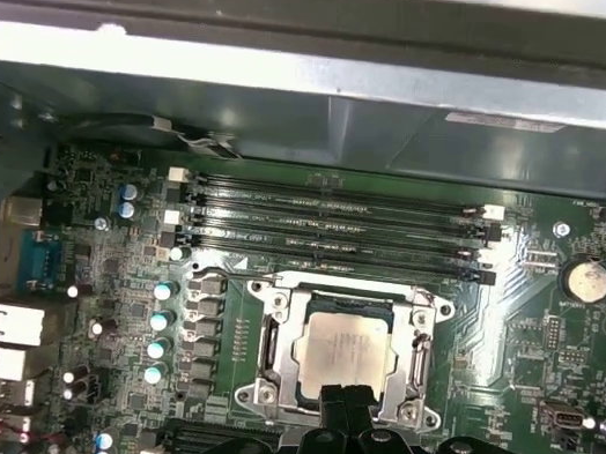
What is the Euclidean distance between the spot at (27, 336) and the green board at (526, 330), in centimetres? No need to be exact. It comes to 23 centimetres.
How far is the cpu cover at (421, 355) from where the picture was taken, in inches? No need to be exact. It's 9 inches away.
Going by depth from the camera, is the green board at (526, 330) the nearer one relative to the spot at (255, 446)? no
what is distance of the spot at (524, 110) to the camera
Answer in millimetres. Somewhere near 79 millimetres.
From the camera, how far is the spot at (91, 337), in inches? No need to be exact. Depth: 9 inches.
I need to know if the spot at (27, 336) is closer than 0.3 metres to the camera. yes
